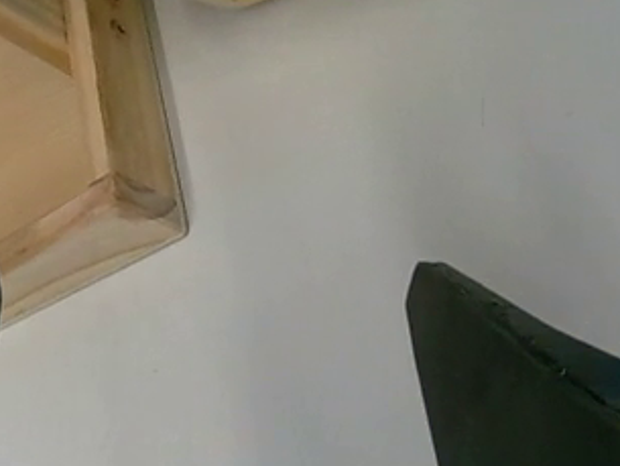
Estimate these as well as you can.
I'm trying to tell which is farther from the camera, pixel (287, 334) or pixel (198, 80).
Pixel (198, 80).
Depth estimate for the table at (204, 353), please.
About 36 centimeters.
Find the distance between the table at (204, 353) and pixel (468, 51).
About 18 centimeters.
